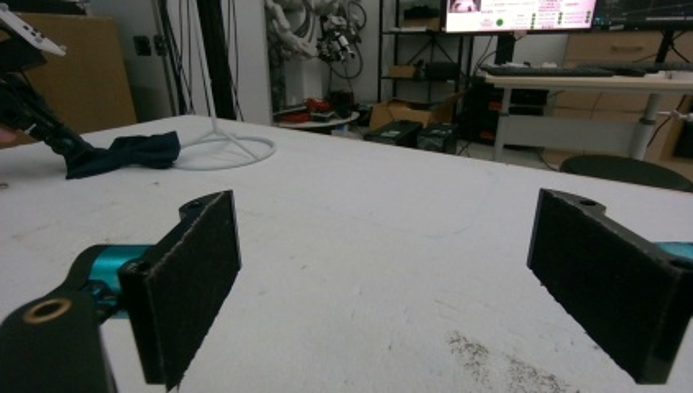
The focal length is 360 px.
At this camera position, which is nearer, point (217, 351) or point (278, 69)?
point (217, 351)

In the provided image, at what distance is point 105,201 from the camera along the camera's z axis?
321mm

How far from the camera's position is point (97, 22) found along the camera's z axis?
1.607 meters

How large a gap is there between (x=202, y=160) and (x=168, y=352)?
399mm

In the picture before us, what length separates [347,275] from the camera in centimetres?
21.7

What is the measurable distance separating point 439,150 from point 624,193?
4.855 feet

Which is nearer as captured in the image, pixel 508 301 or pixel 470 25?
pixel 508 301

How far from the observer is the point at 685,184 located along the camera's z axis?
2.988 ft

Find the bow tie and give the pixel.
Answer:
[130, 153]

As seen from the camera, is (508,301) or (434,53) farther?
(434,53)

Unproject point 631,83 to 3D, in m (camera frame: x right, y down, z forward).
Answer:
(0.950, -0.378, 1.181)

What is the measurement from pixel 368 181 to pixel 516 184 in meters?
0.145

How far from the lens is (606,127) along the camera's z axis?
1.555 metres

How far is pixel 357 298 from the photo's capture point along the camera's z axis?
0.198 meters

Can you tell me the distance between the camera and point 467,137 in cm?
283.7

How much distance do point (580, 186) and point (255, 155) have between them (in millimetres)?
351

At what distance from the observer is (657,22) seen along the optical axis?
1.392m

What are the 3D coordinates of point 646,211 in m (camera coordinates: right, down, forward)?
(0.249, 0.012, 0.294)
